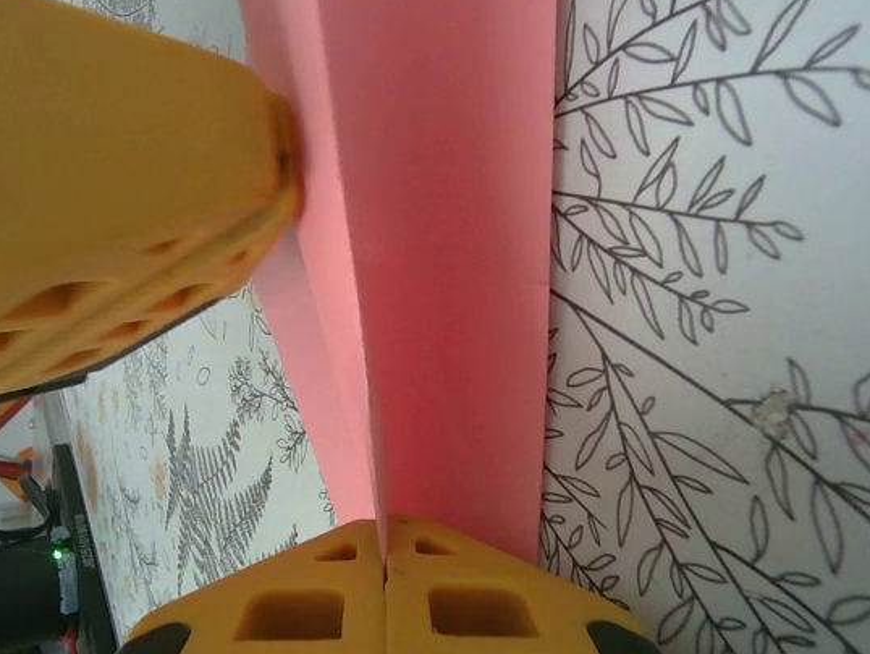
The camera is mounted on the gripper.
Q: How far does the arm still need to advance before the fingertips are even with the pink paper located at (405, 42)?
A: 16 millimeters
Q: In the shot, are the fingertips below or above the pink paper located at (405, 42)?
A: below
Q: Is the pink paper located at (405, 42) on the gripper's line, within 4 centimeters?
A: no
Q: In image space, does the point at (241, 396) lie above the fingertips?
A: yes
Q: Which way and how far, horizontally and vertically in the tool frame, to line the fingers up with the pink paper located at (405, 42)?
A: right 2 millimeters, up 68 millimeters
